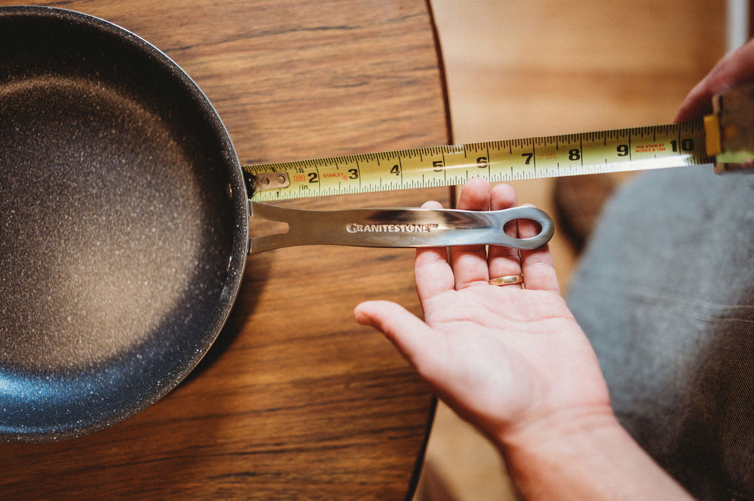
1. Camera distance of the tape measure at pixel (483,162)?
Maybe 33.7 cm.
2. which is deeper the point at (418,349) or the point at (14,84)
The point at (14,84) is deeper.
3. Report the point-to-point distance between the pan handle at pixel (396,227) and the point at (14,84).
Somewhere around 24.2 cm.
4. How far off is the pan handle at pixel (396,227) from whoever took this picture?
It's about 31.1 cm away.
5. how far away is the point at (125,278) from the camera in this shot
32.9 cm from the camera.
